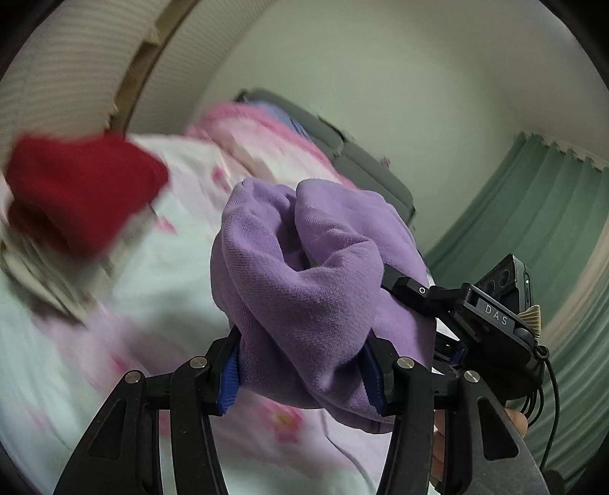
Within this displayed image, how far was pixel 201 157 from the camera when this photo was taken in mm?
566

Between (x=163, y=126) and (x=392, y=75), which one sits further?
(x=392, y=75)

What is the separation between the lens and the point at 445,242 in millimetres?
2254

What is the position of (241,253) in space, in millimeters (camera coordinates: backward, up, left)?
(-98, 3, 25)

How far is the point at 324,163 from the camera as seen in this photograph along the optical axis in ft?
3.849

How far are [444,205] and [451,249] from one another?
0.497 meters

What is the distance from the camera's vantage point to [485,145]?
5.797 feet

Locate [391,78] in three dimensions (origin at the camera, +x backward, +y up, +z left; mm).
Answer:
(-1623, 1731, -866)

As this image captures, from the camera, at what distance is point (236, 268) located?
0.318 ft

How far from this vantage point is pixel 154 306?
280 mm

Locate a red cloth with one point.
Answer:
[76, 190]

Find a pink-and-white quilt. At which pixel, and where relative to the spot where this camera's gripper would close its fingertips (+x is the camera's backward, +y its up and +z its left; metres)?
[263, 133], offset (-0.619, 0.487, 0.137)

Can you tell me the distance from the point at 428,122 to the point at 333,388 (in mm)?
2557

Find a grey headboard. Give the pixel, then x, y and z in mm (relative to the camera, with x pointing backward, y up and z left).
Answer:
(365,167), at (-1880, 797, -555)

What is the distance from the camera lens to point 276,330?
91mm

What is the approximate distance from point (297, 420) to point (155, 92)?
1.839m

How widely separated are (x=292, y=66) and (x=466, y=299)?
233.6 cm

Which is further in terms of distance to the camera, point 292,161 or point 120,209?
point 292,161

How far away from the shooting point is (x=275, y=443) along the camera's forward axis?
0.241 meters

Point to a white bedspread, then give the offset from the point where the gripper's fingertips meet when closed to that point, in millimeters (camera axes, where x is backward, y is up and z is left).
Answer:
(160, 266), offset (-183, 23, 217)

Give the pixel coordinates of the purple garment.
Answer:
(304, 266)

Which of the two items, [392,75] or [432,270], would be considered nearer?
[392,75]
